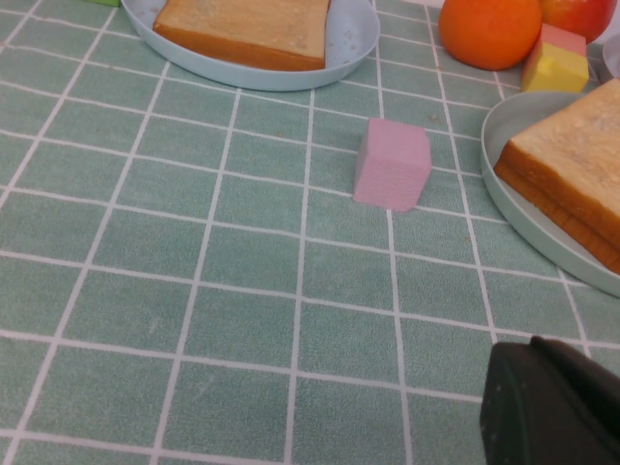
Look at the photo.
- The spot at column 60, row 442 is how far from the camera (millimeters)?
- About 204 millimeters from the camera.
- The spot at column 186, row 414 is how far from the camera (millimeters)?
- About 222 millimeters from the camera.
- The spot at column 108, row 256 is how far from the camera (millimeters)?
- About 271 millimeters from the camera.
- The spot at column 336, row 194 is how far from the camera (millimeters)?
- About 340 millimeters from the camera.
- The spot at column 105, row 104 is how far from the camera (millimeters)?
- About 355 millimeters from the camera.
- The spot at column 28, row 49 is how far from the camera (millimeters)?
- About 379 millimeters from the camera.
